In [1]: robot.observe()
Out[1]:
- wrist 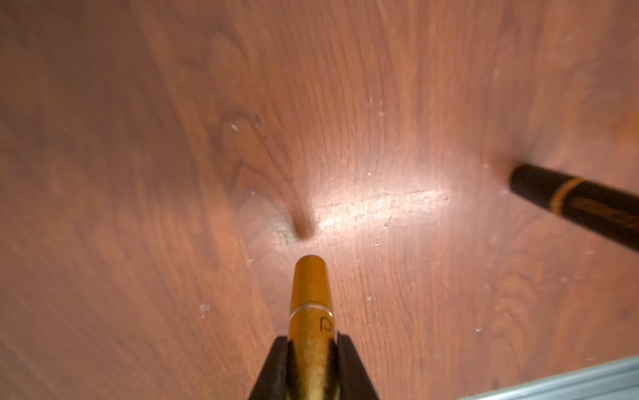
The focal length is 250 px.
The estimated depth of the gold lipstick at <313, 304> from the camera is 10 cm.
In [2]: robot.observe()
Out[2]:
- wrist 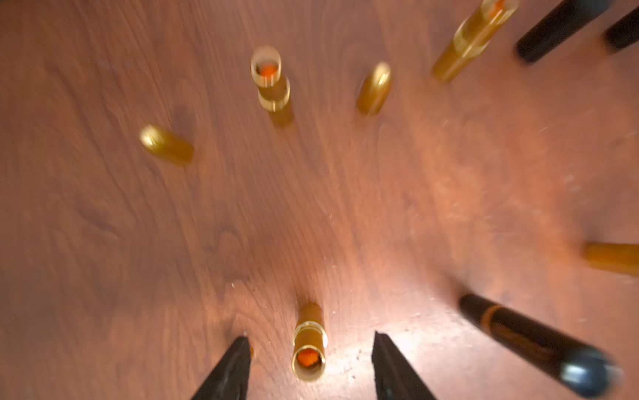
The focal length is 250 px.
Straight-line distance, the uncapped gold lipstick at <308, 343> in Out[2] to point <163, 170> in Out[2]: 16 cm.
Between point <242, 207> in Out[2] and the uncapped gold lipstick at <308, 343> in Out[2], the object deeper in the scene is point <242, 207> in Out[2].
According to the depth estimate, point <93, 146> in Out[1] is 12 cm from the camera.
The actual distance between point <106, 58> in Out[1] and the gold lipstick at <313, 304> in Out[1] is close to 13 cm.
